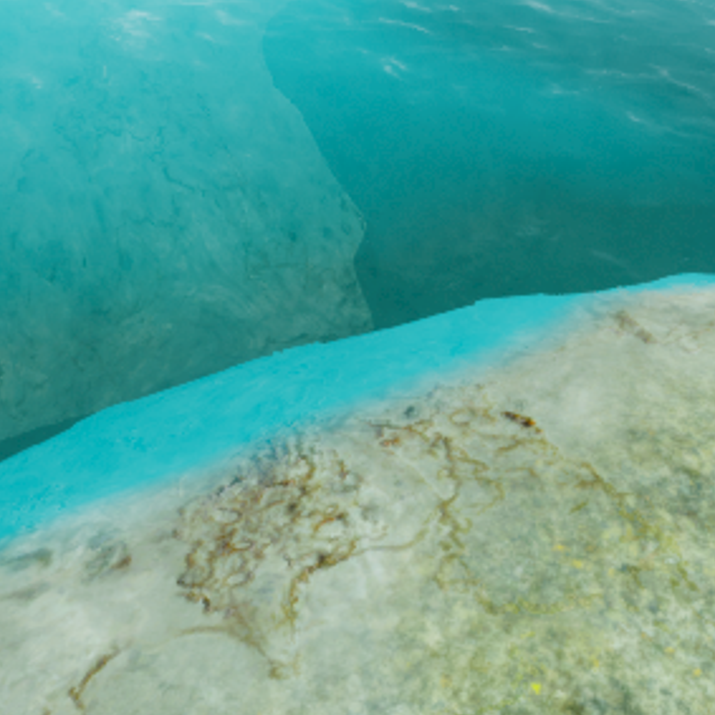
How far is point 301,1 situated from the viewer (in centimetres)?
1581

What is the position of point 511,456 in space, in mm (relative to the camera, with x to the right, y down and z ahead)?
(1107, 663, 5720)

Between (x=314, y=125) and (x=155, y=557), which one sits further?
(x=314, y=125)

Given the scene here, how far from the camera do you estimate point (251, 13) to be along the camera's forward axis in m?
15.8

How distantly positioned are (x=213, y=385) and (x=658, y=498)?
3940 mm

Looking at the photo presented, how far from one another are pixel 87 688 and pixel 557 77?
15.1 metres

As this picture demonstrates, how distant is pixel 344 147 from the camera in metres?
15.7

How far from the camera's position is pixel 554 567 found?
4974 mm

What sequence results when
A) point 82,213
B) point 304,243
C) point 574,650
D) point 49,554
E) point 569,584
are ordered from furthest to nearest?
point 304,243 → point 82,213 → point 49,554 → point 569,584 → point 574,650

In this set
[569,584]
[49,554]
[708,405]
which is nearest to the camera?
[569,584]

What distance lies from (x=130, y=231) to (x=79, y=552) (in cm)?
948

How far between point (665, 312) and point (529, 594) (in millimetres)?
3226

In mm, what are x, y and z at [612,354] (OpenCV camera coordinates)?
(2131, -34, 6534)

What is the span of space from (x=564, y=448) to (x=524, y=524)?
757 mm

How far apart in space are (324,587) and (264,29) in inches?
528

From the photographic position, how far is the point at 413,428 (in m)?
6.09

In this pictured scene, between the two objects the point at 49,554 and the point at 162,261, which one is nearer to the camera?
the point at 49,554

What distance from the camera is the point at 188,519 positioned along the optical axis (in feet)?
18.4

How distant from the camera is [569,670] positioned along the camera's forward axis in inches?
177

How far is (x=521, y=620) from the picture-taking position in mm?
4731

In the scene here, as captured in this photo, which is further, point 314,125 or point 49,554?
point 314,125

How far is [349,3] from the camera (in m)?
15.9

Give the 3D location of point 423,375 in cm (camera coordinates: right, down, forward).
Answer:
(58, 11, 674)
